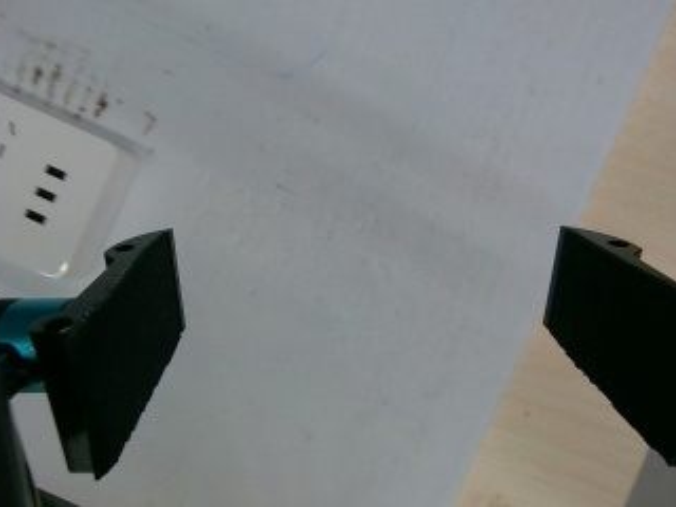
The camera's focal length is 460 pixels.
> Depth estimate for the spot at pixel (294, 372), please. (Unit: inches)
about 11.4 in
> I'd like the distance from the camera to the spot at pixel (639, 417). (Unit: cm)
about 8.3 cm
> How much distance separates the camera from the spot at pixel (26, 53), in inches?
about 11.1 in
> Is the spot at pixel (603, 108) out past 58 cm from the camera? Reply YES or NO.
NO
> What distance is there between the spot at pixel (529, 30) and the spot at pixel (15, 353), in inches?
about 13.0 in
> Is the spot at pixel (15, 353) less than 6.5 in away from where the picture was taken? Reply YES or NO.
YES
